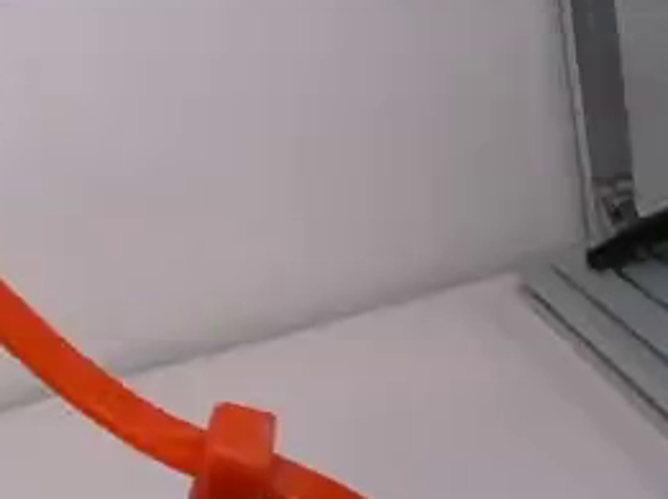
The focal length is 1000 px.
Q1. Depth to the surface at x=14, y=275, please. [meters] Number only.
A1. 0.899

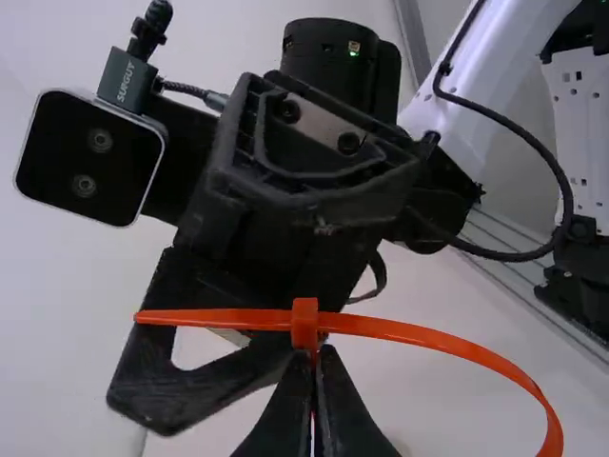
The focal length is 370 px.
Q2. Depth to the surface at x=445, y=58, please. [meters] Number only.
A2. 0.272

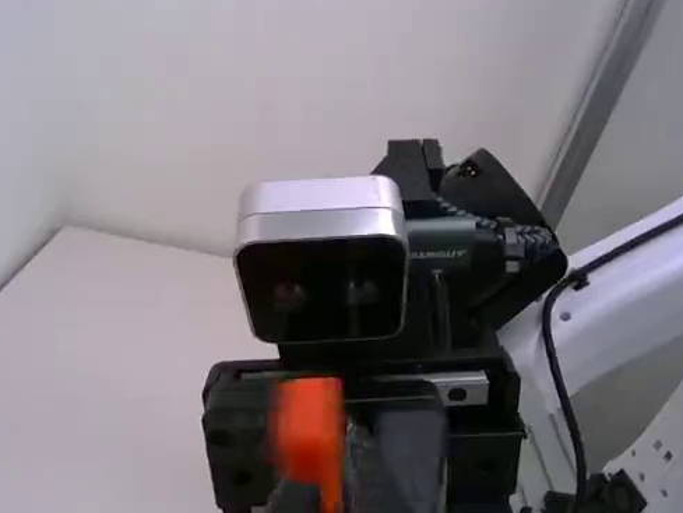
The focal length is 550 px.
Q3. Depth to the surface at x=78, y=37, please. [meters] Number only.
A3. 0.784

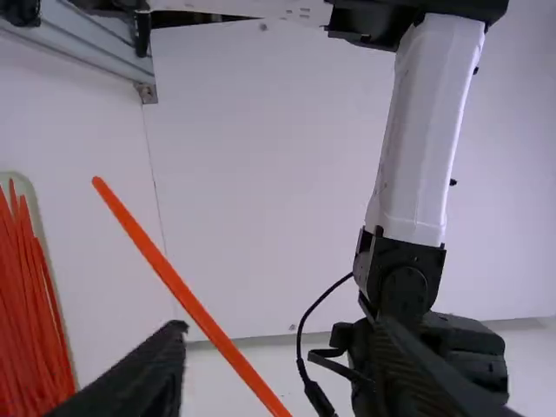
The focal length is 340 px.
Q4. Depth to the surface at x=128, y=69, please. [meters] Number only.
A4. 0.650

